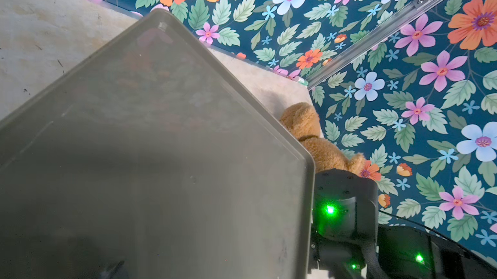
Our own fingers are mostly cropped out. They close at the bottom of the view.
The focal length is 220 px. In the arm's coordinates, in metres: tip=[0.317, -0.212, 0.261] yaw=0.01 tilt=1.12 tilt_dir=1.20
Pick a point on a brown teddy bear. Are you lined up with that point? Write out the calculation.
Brown teddy bear: at (300, 120)
Going straight down, the gripper lands at: (190, 276)
Gap right in the image ~ 0.297 m
Gap up in the image ~ 0.303 m
Image right, in the arm's axes = (cos(yaw), sin(yaw)) = (cos(0.01), sin(0.01)) = (1.000, 0.010)
Image up, in the arm's axes = (-sin(yaw), cos(yaw)) = (-0.010, 1.000)
Move = gap right * image right + gap up * image up = 0.297 * (1.000, 0.010) + 0.303 * (-0.010, 1.000) = (0.294, 0.306) m
New position = tip + move = (0.317, -0.212) + (0.294, 0.306) = (0.611, 0.094) m
Distance to move = sqrt(0.294**2 + 0.306**2) = 0.424 m
Lined up (within 0.02 m)? 0.424 >= 0.02, so no
